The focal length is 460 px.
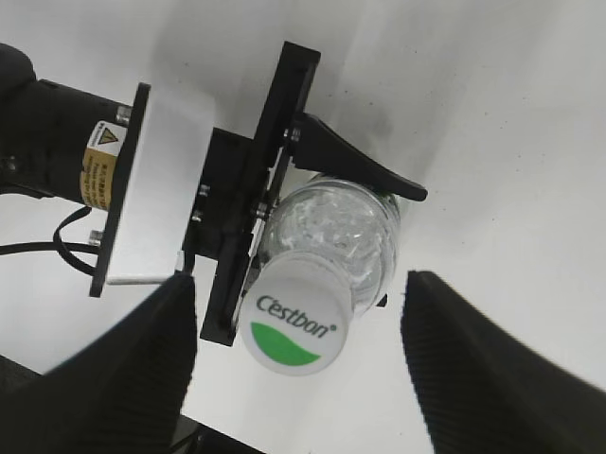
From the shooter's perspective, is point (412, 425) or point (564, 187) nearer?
point (564, 187)

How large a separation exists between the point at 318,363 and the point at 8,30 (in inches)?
14.24

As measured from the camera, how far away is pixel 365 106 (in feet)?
0.93

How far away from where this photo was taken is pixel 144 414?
0.09 meters

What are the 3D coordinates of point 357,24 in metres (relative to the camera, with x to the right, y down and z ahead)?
(0.031, -0.110, 0.276)

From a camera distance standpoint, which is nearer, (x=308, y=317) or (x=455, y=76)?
(x=308, y=317)

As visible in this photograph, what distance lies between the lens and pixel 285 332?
124 mm

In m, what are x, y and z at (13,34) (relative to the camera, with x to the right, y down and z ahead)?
(-0.217, -0.130, 0.348)

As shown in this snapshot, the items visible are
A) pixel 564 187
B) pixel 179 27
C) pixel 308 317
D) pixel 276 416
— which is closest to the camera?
pixel 308 317

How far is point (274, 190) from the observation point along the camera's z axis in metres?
0.22

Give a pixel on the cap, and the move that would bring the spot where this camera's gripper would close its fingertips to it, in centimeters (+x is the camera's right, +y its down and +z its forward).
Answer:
[294,325], offset (-0.2, 0.6, 0.3)

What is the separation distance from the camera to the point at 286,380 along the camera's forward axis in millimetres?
336

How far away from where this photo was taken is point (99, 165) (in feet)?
0.69

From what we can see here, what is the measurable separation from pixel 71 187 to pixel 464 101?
21.2cm

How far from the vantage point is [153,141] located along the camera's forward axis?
0.466ft

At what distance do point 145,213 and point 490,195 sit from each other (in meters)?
0.20

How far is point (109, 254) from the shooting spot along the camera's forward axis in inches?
5.85

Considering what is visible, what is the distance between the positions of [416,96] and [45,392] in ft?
0.81
